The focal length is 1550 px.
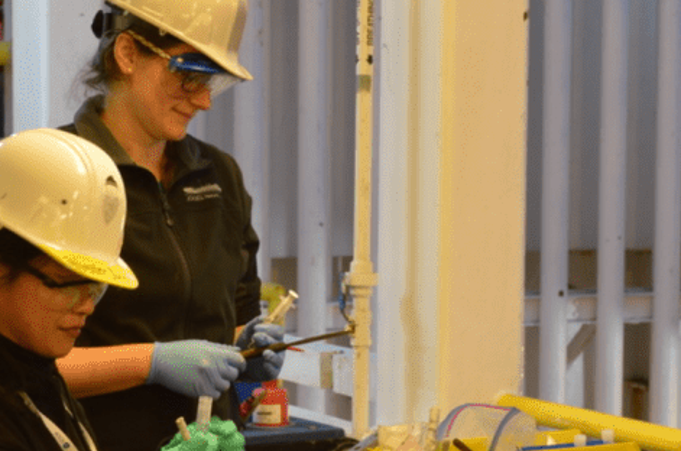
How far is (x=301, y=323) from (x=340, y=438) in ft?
12.2

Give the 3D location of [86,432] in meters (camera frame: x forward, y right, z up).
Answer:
(2.13, -0.35, -0.29)

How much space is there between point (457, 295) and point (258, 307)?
0.44 meters

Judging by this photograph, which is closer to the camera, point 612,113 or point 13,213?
point 13,213

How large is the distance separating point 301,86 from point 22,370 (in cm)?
492

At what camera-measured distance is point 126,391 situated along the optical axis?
2875 mm

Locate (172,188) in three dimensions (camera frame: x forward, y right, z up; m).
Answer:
(2.93, -0.32, 0.07)

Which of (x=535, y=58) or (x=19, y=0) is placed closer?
(x=19, y=0)

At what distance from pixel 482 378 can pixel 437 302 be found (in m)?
0.21

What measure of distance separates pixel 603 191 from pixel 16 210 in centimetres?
621

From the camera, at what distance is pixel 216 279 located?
2989mm

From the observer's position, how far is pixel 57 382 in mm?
2065

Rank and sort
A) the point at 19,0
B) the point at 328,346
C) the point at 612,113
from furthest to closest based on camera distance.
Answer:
the point at 612,113, the point at 328,346, the point at 19,0

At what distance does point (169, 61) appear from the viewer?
111 inches

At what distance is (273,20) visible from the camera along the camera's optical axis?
7267 mm

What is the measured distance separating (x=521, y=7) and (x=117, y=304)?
122 cm

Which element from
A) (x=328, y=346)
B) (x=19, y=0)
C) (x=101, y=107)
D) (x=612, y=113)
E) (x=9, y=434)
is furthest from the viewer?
(x=612, y=113)

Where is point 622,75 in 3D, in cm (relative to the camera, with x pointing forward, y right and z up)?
(791, 141, 75)

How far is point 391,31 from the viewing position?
11.6 ft

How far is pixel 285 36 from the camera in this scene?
731 cm

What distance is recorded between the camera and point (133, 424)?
2887 mm

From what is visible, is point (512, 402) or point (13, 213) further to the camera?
point (512, 402)

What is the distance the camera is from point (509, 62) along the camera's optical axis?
11.4ft
